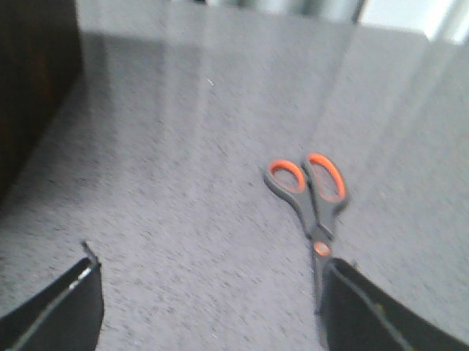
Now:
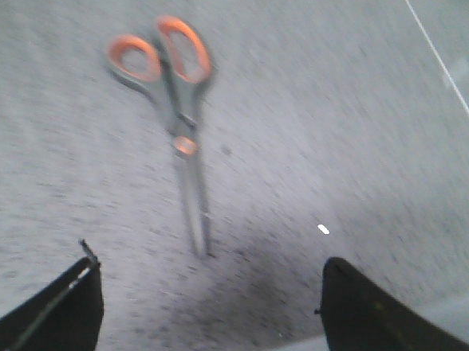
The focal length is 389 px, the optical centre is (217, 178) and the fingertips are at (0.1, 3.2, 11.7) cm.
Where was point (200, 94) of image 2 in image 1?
[336, 214]
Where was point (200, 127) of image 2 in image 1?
[334, 239]
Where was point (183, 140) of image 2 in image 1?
[320, 244]
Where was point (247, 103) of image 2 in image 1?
[375, 230]
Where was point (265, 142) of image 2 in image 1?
[390, 266]
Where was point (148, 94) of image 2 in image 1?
[295, 203]
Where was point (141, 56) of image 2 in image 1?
[292, 175]
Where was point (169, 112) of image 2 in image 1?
[311, 220]
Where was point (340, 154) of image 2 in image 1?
[461, 296]
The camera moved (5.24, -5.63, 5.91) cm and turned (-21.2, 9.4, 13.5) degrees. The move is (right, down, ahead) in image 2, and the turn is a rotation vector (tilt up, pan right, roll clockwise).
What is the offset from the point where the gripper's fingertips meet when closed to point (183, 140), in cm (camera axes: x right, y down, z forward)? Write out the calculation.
Same point in image 1: (320, 244)
Lens distortion: small
Corrected for the turn = (320, 244) rotated by (21.2, -9.4, -13.5) degrees = (250, 81)
Parallax in x = 250 − 183 = 67 px
Pixels from centre = 250 − 217 = 33 px
Depth = (focal length × move right − pixels from centre × move ahead) / parallax = (389 × 5.24 − 33 × 5.91) / 67 = (2038.36 − 195.03) / 67 = 1843.33 / 67 = 27.5 cm
Right of the camera = (x − centre x) × depth / focal length = (183 − 217) × 27.5 / 389 = -2.4 cm
Down from the camera = (y − centre y) × depth / focal length = (140 − 178) × 27.5 / 389 = -2.7 cm
From the fingertips = (right, down, depth) − fingertips = (-2.4, -2.7, 27.5) − (0.1, 3.2, 11.7) = (-2.5, -5.9, 15.8) cm
Between the fingers? no
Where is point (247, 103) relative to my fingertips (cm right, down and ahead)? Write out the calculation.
Same point in image 1: (375, 230)
Lens distortion: small
Corrected for the turn = (375, 230) rotated by (21.2, -9.4, -13.5) degrees = (299, 55)
Parallax in x = 299 − 247 = 52 px
Pixels from centre = 299 − 217 = 82 px
Depth = (focal length × move right − pixels from centre × move ahead) / parallax = (389 × 5.24 − 82 × 5.91) / 52 = (2038.36 − 484.62) / 52 = 1553.74 / 52 = 29.9 cm
Right of the camera = (x − centre x) × depth / focal length = (247 − 217) × 29.9 / 389 = 2.3 cm
Down from the camera = (y − centre y) × depth / focal length = (103 − 178) × 29.9 / 389 = -5.8 cm
From the fingertips = (right, down, depth) − fingertips = (2.3, -5.8, 29.9) − (0.1, 3.2, 11.7) = (2.2, -9.0, 18.2) cm
Between the fingers? no
